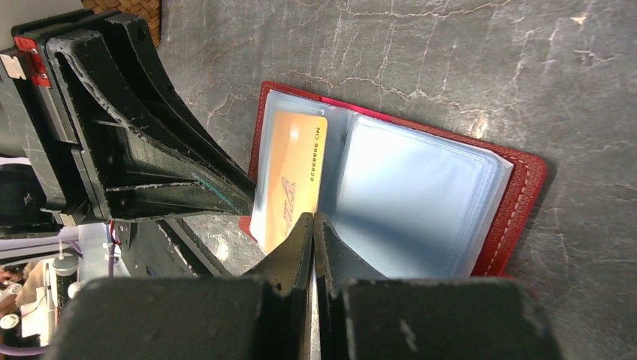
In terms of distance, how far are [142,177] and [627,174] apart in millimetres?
204

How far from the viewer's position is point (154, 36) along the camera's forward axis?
0.33 m

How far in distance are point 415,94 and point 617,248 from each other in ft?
0.27

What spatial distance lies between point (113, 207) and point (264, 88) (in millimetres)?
113

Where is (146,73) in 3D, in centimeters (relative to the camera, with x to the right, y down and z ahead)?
(-9.0, -5.7, 17.0)

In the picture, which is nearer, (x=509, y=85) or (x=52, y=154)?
(x=509, y=85)

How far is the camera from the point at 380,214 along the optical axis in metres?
0.14

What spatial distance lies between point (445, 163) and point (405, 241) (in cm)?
3.6

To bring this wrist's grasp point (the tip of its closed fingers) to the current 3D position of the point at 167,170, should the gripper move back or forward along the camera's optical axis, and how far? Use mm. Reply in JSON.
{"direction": "forward", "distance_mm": 28}

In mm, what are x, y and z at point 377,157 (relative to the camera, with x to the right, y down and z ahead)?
(26, -10, 142)

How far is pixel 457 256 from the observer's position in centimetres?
11.8

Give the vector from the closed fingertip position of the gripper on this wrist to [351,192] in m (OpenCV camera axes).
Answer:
(0.017, -0.012, 0.003)

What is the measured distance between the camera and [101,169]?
0.540ft

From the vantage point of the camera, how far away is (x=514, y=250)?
0.11 meters

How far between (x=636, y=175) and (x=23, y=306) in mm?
1599

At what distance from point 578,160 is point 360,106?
0.282 ft

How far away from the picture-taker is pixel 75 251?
0.74m

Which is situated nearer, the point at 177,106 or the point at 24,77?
the point at 24,77

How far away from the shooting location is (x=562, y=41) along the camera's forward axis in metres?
0.10

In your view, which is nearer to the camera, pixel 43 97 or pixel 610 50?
pixel 610 50

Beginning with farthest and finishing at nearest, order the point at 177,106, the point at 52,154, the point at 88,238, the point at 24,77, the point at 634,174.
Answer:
the point at 88,238 > the point at 177,106 > the point at 52,154 > the point at 24,77 > the point at 634,174

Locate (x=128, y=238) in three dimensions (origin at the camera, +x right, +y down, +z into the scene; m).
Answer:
(-0.245, 0.075, 0.419)

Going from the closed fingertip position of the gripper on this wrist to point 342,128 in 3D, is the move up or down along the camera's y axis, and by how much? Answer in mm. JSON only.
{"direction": "up", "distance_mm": 42}

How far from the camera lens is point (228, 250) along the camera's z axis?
0.25 m

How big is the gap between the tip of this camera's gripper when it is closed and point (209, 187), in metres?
0.07

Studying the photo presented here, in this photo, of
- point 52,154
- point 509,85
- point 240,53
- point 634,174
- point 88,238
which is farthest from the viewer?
point 88,238

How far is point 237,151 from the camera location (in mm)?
236
